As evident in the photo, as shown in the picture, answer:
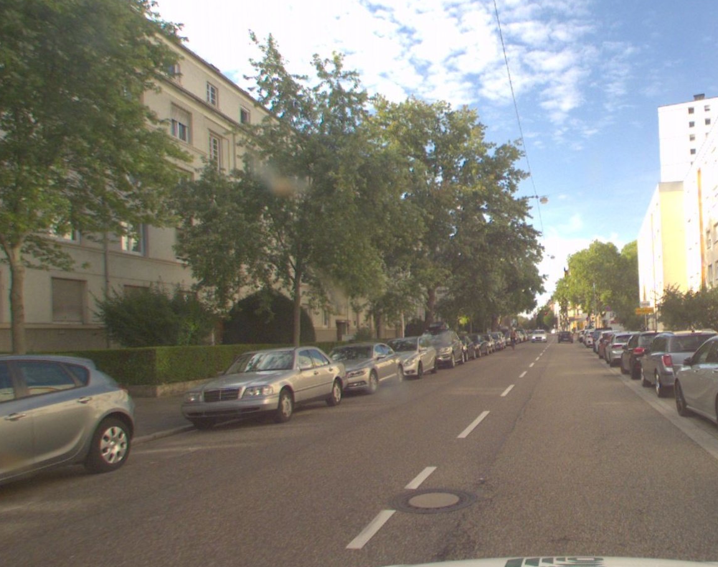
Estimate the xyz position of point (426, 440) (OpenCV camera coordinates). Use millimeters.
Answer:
(980, 2183, 8533)

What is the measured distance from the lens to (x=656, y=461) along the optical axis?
6047 millimetres

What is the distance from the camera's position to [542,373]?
21568 mm

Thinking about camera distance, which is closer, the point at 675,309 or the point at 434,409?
the point at 434,409

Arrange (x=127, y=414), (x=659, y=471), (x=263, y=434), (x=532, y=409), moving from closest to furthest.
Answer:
(x=659, y=471) < (x=127, y=414) < (x=263, y=434) < (x=532, y=409)

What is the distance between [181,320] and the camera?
78.5 feet

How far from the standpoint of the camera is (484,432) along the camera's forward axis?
8.82 m

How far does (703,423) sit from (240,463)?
660 cm

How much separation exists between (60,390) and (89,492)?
1.43 metres

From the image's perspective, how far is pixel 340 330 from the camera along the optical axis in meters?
54.0

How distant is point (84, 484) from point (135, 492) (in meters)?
0.99

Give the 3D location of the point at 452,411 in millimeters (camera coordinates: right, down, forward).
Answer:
(1807, 2417, 11516)

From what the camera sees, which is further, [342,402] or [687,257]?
[687,257]

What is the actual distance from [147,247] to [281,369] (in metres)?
20.4

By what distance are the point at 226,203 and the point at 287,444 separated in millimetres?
15834

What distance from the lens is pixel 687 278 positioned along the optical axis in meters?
54.0

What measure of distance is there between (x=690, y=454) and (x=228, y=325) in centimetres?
2564

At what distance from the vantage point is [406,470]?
21.5 ft

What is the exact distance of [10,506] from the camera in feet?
22.3

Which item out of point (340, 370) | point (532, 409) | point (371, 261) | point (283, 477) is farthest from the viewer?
point (371, 261)

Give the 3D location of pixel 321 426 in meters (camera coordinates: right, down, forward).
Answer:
(-0.50, 2.31, 10.37)

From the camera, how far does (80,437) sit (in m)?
8.07
